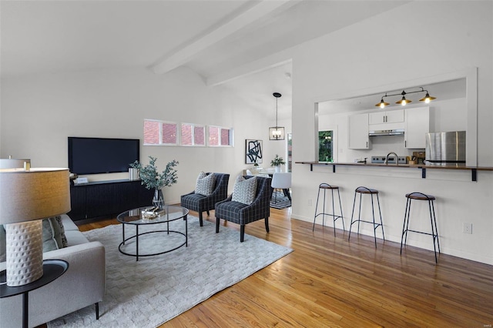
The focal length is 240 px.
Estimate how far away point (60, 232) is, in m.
2.126
